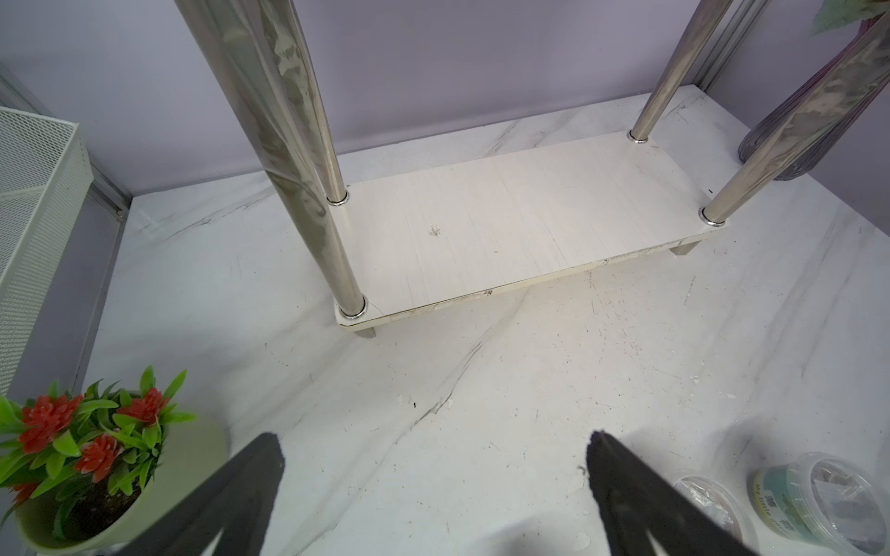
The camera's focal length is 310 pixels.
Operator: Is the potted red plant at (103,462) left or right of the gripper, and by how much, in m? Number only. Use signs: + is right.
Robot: -0.23
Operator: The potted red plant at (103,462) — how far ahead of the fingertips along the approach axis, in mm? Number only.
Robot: 77
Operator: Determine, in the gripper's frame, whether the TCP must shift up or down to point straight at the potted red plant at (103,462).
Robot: down
